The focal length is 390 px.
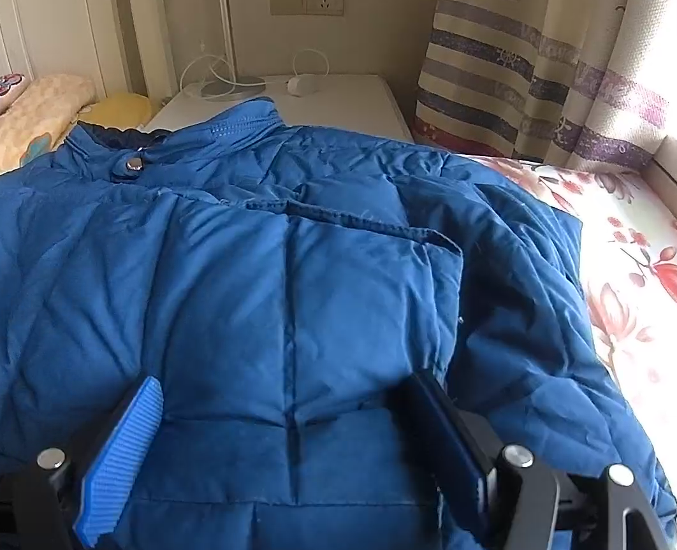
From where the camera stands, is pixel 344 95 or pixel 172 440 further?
pixel 344 95

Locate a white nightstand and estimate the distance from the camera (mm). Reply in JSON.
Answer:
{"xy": [319, 105], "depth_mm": 760}

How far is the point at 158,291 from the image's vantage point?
12.5cm

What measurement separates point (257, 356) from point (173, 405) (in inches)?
1.17

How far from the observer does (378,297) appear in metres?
0.13

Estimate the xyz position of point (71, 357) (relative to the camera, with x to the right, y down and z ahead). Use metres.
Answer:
(-0.087, 0.028, 0.107)

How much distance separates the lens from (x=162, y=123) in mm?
743

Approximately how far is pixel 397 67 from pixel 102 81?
0.79 meters

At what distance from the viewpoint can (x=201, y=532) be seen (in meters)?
0.08

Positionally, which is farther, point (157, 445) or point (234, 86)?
point (234, 86)

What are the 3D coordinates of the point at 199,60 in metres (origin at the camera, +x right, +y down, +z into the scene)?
(-0.343, -0.560, 0.867)

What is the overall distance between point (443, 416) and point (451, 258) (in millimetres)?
65

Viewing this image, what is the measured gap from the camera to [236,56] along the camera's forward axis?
863 mm

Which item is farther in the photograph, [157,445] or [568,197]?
[568,197]

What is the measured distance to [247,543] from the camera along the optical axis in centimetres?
8.0

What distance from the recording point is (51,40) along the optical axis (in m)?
0.73

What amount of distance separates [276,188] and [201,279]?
0.09 meters

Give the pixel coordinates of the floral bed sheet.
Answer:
(669, 306)

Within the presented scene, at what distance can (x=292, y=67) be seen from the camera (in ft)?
2.93

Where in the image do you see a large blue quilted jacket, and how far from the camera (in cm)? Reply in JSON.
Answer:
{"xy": [222, 294], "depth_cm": 12.4}
